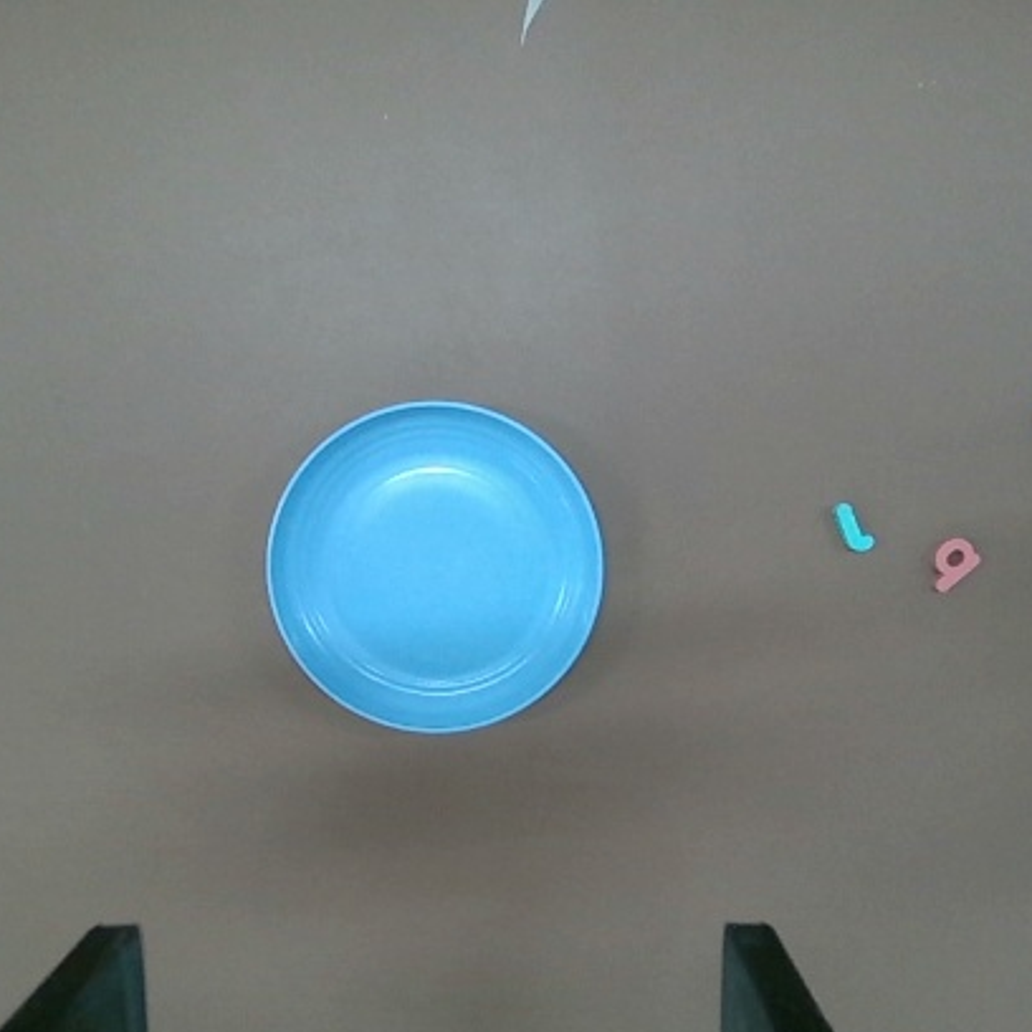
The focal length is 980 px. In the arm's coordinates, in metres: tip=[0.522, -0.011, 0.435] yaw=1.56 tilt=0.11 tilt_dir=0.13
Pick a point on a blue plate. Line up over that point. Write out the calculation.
Blue plate: pixel (436, 545)
Where the gripper would land: (469, 539)
Gap right in the picture ~ -0.020 m
Gap up in the picture ~ -0.003 m
Picture right, in the arm's axes = (cos(yaw), sin(yaw)) = (cos(1.56), sin(1.56)) = (0.011, 1.000)
Picture up, in the arm's axes = (-sin(yaw), cos(yaw)) = (-1.000, 0.011)
Move = gap right * picture right + gap up * picture up = -0.020 * (0.011, 1.000) + (-0.003) * (-1.000, 0.011) = (0.003, -0.020) m
Target = tip + move = (0.522, -0.011) + (0.003, -0.020) = (0.525, -0.031) m
Distance to move = sqrt(0.003**2 + (-0.020)**2) = 0.02022 m
Already lined up (within 0.02 m)? 0.02022 >= 0.02, so no
